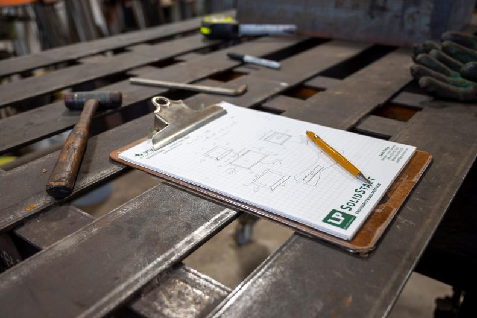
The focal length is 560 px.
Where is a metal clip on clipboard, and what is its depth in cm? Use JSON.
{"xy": [178, 119], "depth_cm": 67.2}
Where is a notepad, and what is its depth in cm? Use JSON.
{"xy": [281, 167], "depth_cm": 58.6}
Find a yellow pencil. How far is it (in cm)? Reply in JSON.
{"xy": [338, 157], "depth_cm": 58.8}
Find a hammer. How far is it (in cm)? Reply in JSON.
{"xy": [78, 139], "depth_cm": 63.4}
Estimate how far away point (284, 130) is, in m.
0.666
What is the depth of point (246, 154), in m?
0.612
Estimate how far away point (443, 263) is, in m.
0.812
